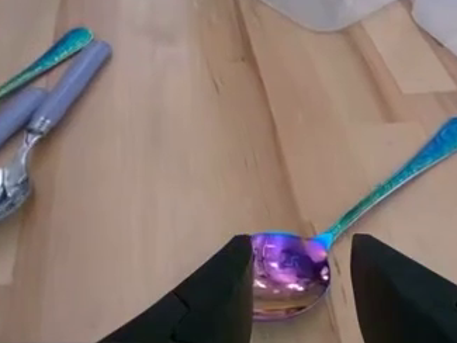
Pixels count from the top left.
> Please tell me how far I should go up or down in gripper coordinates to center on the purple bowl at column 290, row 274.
5.3 centimeters down.
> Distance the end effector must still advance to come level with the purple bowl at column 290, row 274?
Roughly 7.1 centimeters.
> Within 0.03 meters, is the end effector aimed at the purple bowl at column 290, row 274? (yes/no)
No.
